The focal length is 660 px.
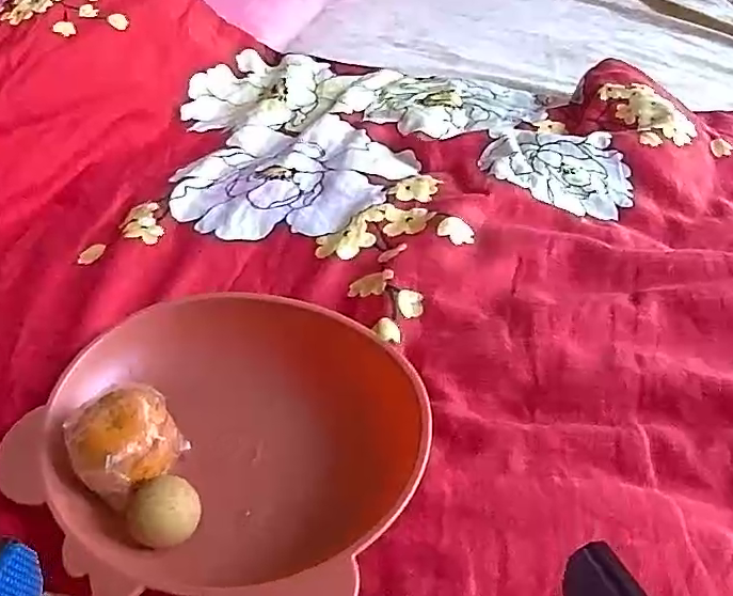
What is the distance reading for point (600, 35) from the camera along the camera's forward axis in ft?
2.534

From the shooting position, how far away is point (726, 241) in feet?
1.167

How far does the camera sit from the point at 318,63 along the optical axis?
574 millimetres

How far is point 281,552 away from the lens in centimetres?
20.7

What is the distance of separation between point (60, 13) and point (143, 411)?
0.365 meters

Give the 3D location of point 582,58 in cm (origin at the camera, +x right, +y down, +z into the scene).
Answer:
(25.0, -27.7, 69.0)

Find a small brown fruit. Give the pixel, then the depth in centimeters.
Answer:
(163,511), 21.0 centimeters

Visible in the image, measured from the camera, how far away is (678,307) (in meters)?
0.296

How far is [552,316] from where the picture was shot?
293 mm

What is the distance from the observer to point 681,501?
0.219 m

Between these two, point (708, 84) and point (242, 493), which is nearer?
point (242, 493)

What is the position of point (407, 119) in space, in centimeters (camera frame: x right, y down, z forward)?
(3.1, -13.3, 47.5)

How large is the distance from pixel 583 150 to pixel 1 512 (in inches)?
15.70

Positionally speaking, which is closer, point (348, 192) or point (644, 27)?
point (348, 192)

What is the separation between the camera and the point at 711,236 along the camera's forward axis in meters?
0.361

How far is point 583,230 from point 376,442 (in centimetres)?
19.1

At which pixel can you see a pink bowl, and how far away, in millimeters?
(331, 410), 256 millimeters

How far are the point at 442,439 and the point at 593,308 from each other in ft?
0.344

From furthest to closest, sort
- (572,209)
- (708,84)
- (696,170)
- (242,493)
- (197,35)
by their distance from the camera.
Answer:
(708,84) → (197,35) → (696,170) → (572,209) → (242,493)
